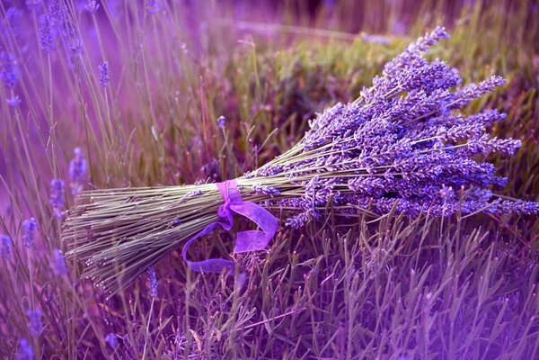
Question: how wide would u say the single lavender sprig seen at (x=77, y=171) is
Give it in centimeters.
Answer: 1.3 cm or so.

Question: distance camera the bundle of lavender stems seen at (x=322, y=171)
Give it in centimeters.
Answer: About 73.6 cm from the camera.

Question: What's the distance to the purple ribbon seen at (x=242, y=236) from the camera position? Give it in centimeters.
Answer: About 72.9 cm.

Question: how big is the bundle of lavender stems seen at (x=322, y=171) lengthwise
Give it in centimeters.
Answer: Estimated 40.1 cm.

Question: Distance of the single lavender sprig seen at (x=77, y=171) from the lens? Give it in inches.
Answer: It's about 23.8 in away.

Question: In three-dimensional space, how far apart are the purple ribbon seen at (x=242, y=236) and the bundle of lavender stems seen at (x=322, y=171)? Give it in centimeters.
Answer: That's roughly 9.2 cm.

